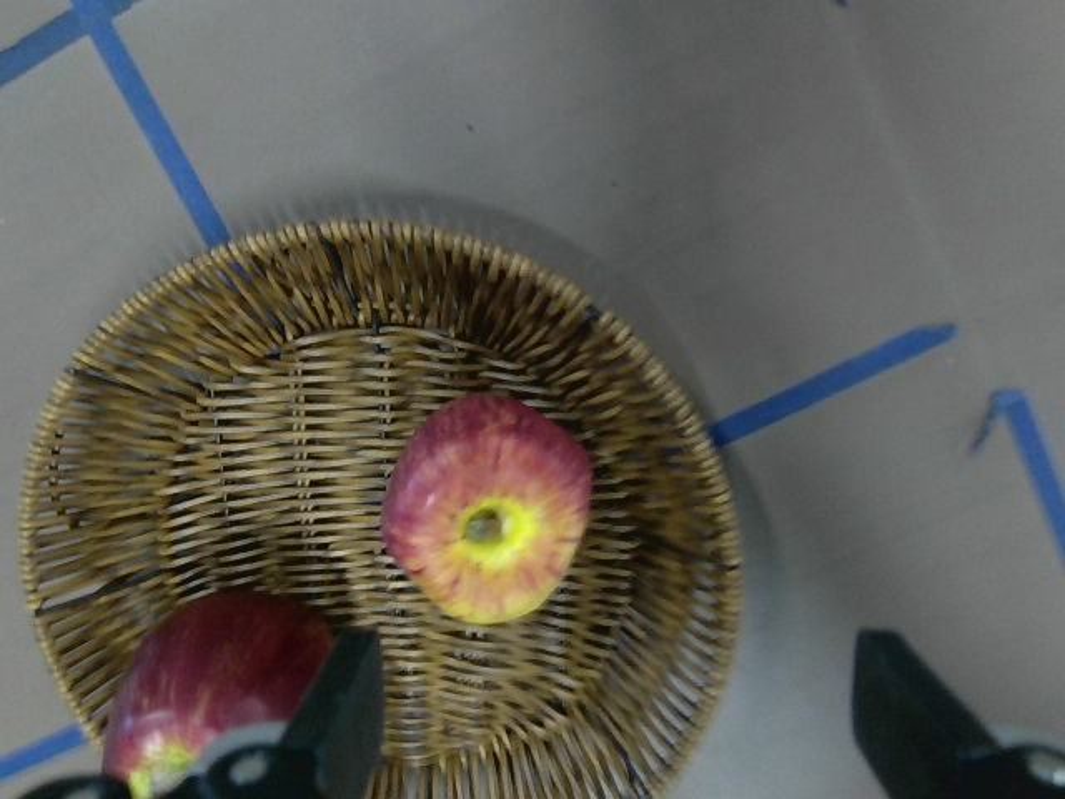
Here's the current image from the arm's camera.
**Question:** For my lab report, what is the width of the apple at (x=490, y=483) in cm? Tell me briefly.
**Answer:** I'd estimate 5.8 cm.

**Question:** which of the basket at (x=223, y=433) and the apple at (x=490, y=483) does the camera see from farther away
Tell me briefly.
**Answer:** That would be the basket.

